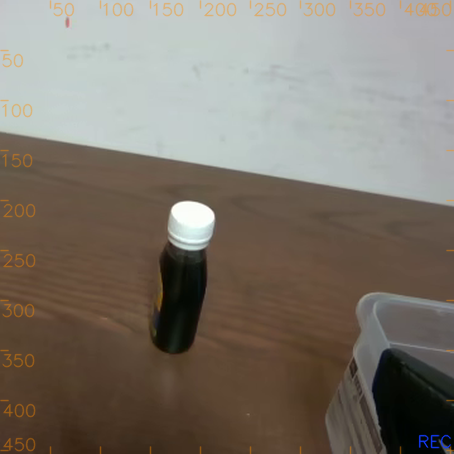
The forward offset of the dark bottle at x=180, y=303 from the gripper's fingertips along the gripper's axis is 16 centimetres.
